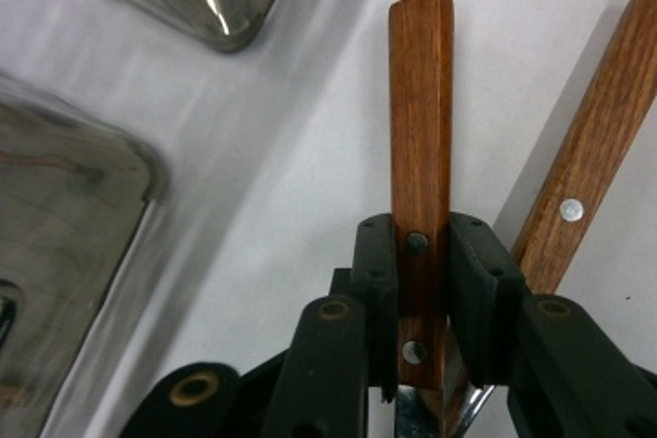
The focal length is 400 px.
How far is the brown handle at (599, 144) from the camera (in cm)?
9.5
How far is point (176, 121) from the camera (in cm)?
11.4
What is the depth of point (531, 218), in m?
0.10
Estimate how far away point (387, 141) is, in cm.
11.2
